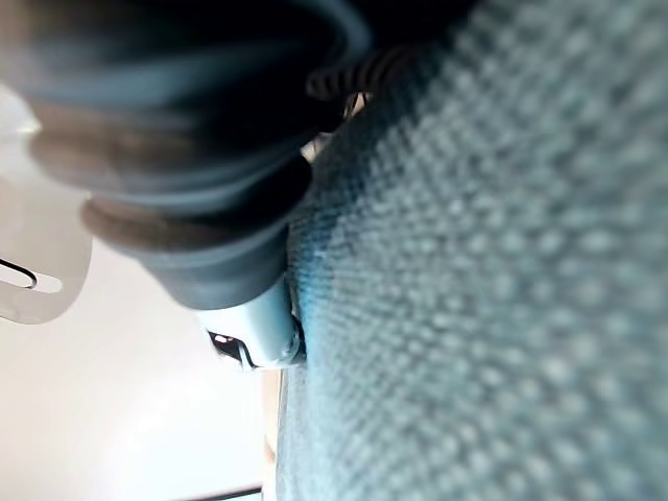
[INFO] the surface at column 327, row 223 depth value: 0.089 m
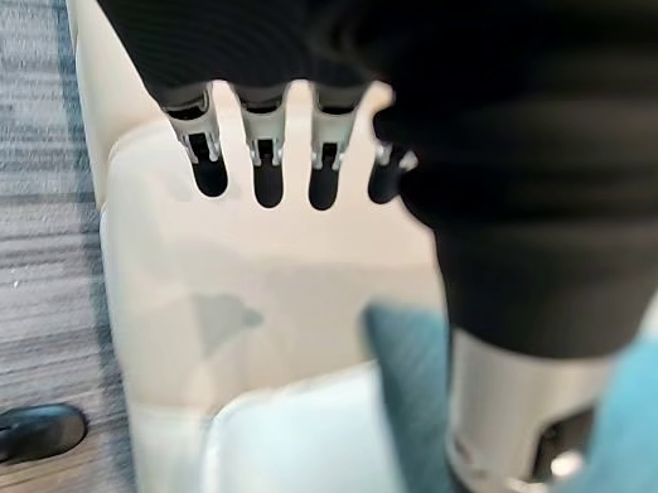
[INFO] the surface at column 603, row 441 depth value: 0.174 m
